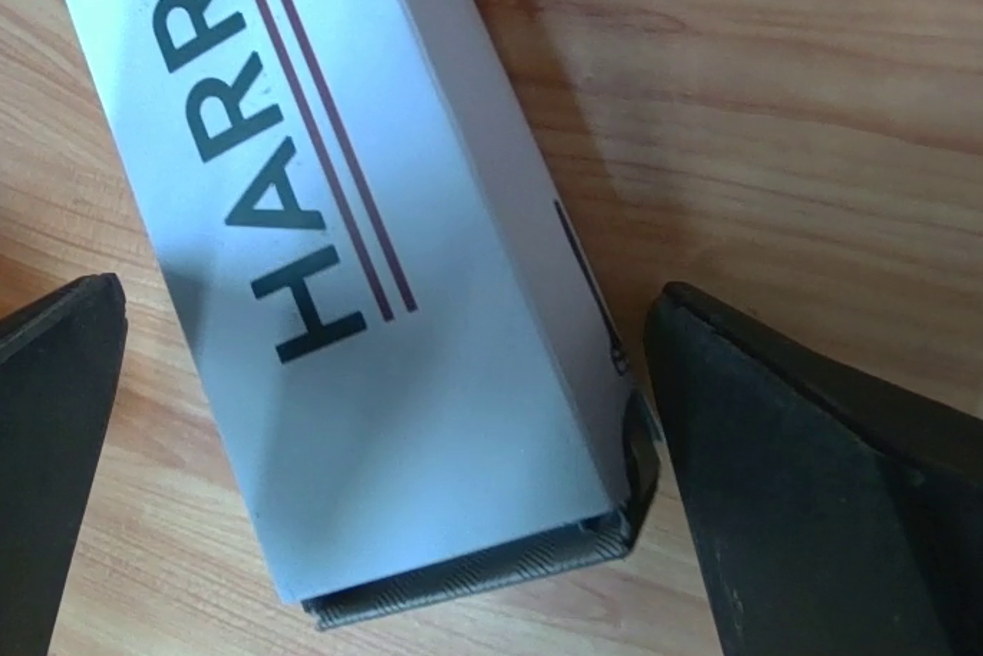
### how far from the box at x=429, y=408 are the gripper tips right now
Estimated at 1 in.

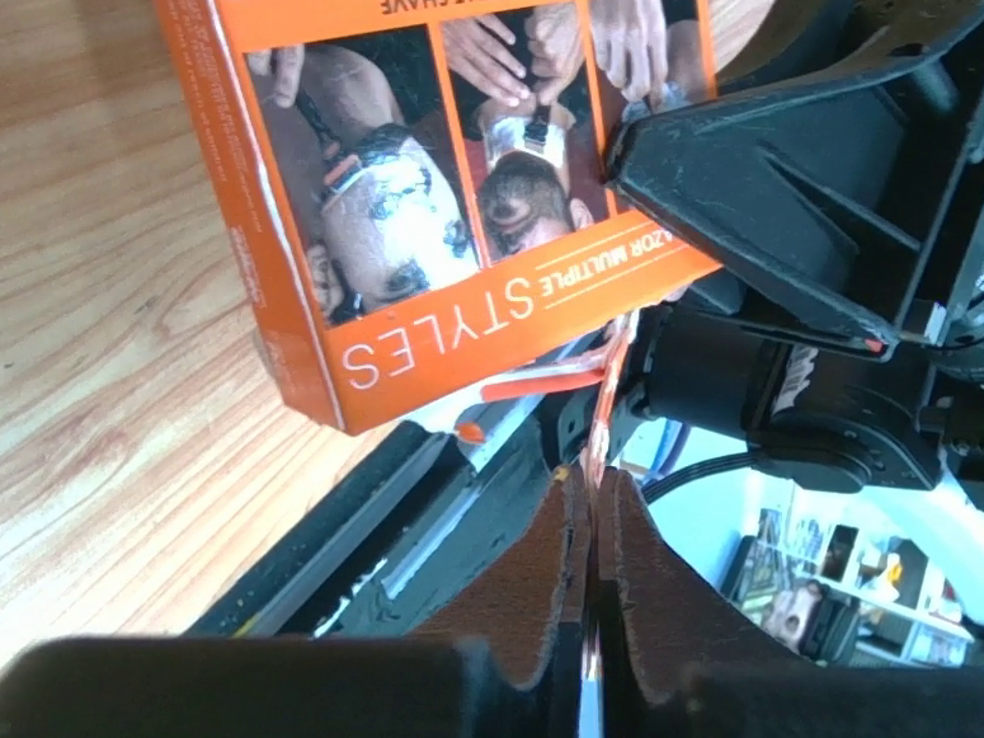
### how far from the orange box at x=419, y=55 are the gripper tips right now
Estimated at 3 in.

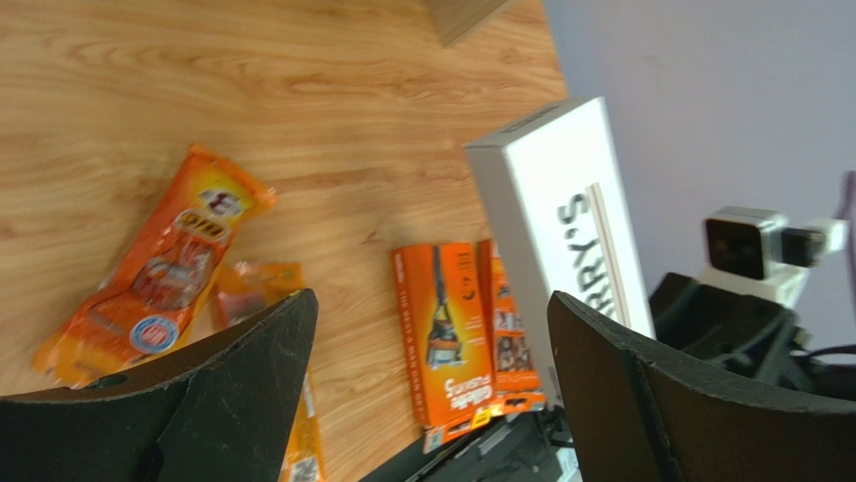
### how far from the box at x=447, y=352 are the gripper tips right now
Estimated at 12 in.

